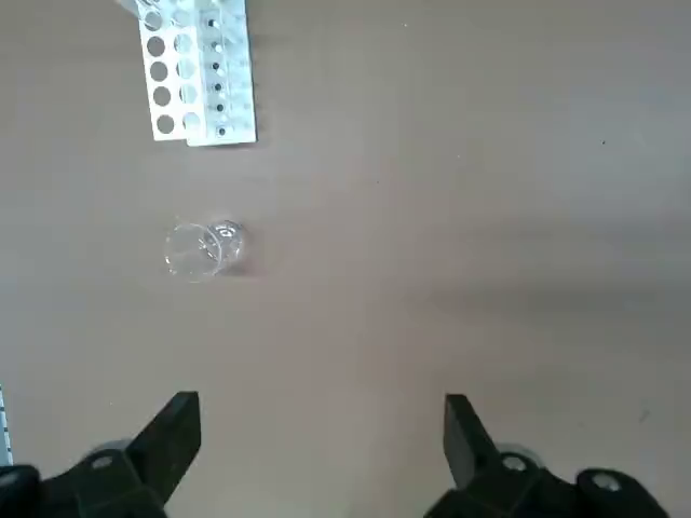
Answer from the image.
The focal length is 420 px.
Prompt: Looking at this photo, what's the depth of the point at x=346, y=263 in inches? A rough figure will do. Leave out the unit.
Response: 24

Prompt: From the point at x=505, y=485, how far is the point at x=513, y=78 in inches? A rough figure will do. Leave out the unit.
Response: 22

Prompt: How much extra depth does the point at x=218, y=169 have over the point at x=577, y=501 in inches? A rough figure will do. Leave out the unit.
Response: 20

